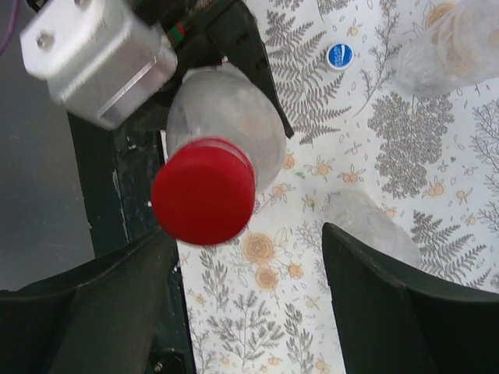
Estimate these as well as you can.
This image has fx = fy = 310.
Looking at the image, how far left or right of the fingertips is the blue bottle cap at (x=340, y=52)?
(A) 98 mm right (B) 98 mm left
A
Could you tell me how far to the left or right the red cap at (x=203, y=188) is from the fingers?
12 mm left
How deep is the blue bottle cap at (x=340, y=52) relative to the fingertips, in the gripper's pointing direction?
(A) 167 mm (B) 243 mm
B
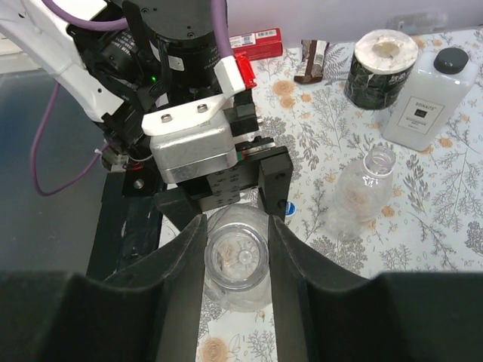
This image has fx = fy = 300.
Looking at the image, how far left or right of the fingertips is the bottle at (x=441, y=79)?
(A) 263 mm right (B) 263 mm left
A
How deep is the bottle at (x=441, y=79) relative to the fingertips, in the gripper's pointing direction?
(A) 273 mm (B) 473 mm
A
